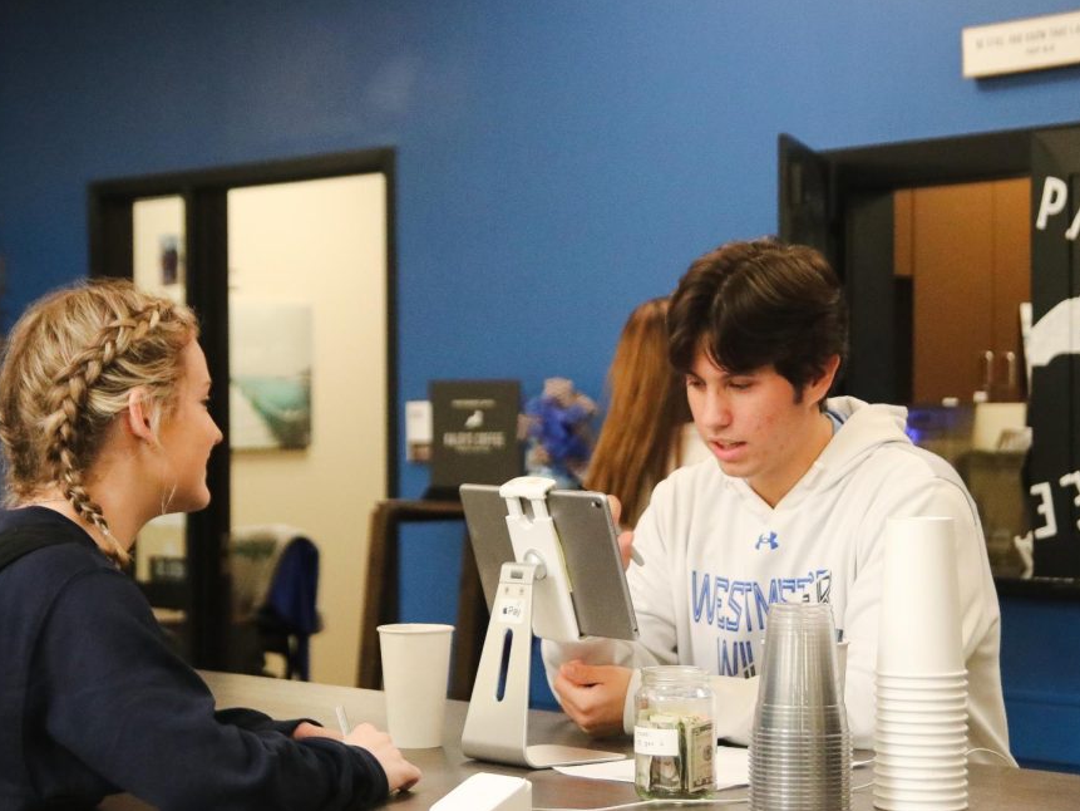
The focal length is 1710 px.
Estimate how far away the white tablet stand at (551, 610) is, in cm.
204.5
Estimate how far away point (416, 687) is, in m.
2.184
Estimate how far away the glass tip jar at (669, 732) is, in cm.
180.1
